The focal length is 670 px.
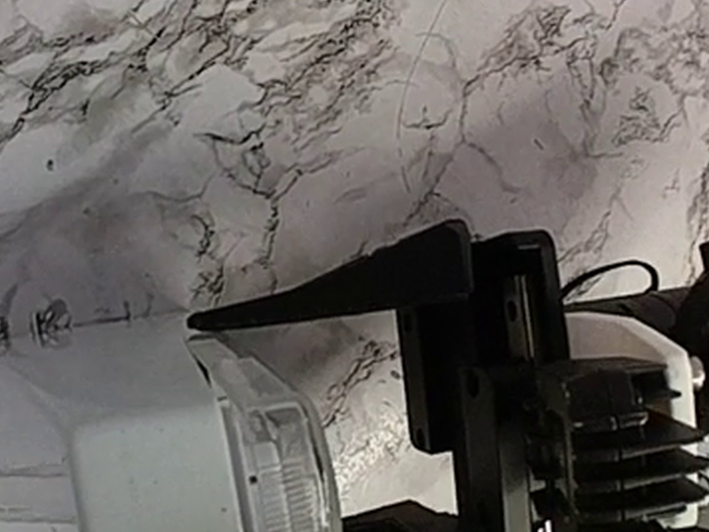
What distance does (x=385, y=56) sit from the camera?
1.197ft

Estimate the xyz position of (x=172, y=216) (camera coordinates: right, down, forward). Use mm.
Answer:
(-83, -23, 299)

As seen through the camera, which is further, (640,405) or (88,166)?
(88,166)

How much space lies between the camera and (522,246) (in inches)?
7.23

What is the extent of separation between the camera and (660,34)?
0.49 meters

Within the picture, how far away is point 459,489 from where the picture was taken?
7.71 inches

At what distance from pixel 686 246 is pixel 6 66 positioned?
449 mm

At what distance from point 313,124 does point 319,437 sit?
25.4 centimetres

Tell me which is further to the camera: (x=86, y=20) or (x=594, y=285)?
(x=594, y=285)

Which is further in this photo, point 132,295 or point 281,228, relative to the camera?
point 281,228

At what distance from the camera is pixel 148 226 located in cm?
29.3

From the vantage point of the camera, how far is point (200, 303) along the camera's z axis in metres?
0.30

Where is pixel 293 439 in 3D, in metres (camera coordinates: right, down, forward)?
(-0.009, 0.027, 0.103)

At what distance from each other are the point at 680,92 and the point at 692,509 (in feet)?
1.55

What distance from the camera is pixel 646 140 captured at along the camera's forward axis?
45.5 centimetres

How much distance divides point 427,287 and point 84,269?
17.0 cm

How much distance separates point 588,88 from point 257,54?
0.23 m

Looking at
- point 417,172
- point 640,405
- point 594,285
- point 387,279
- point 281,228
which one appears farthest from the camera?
point 594,285

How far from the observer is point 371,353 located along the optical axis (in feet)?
1.09

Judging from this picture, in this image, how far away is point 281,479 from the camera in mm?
100

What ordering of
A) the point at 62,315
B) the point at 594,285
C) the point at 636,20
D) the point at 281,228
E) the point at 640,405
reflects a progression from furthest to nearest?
the point at 636,20 → the point at 594,285 → the point at 281,228 → the point at 62,315 → the point at 640,405

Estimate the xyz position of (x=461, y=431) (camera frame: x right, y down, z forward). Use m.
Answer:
(0.032, 0.048, 0.192)

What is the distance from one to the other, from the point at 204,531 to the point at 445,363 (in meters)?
0.13
